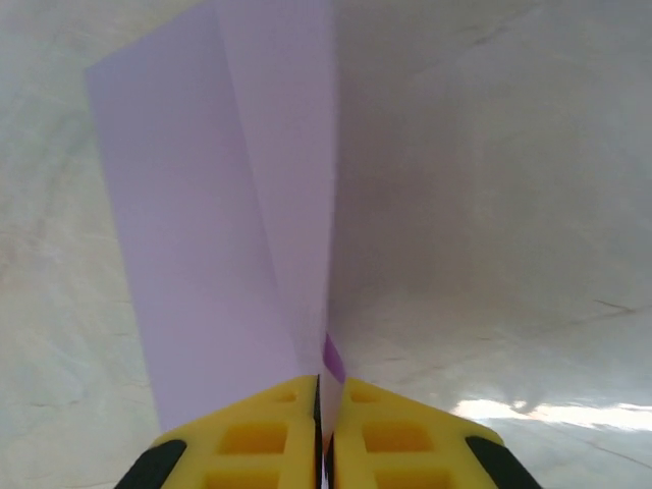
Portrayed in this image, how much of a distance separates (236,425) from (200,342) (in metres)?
0.110

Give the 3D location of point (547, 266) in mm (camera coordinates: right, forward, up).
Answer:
(62, 108, -6)

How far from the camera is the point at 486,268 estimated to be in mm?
116

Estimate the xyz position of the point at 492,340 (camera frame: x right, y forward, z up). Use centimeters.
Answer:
(5.1, 11.8, -2.8)

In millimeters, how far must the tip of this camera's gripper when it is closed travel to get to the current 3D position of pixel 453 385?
54

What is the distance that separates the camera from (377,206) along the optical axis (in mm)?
127

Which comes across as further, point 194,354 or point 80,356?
point 80,356

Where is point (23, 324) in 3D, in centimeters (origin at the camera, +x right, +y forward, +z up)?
(-17.8, 23.7, -4.7)

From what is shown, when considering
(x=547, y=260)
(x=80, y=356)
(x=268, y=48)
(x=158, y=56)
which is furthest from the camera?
(x=80, y=356)

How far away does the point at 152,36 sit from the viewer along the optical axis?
15.7 centimetres

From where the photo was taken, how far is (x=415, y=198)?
12.2cm

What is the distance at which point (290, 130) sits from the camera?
136 millimetres

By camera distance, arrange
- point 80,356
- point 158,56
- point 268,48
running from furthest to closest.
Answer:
point 80,356 → point 158,56 → point 268,48

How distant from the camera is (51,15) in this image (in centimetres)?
18.1

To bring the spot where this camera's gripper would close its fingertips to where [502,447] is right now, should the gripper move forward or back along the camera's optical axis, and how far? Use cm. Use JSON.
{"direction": "back", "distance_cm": 3.2}

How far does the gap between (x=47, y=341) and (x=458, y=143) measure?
243mm

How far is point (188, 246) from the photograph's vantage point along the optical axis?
166mm

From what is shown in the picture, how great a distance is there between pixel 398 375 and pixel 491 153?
0.076m

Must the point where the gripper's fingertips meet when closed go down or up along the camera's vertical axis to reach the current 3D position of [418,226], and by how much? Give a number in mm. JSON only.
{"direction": "up", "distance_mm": 41}

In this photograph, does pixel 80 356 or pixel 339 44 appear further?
pixel 80 356

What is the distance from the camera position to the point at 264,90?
13.8cm

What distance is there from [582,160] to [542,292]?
0.036m

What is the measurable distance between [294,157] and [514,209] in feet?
0.234

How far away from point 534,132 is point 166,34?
0.447 ft

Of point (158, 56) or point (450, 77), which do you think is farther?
point (158, 56)

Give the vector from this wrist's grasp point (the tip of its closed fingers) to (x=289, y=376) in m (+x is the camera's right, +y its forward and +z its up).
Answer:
(-0.013, 0.062, -0.015)

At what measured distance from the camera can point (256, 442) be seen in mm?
72
